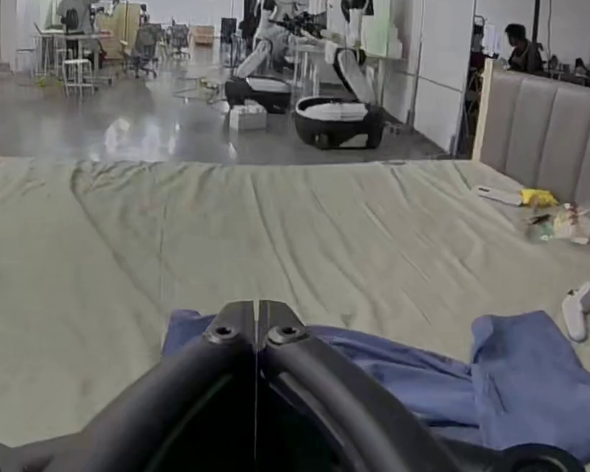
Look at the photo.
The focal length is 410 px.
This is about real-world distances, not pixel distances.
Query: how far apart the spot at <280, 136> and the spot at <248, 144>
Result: ~1.3 ft
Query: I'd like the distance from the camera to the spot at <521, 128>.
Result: ~3.9 ft
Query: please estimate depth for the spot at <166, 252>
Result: ~2.5 ft
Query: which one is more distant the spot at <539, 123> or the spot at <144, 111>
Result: the spot at <144, 111>
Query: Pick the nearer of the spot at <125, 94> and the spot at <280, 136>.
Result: the spot at <280, 136>
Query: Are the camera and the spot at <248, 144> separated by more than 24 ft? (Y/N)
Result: N
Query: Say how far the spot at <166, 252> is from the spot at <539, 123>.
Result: ~3.7 ft
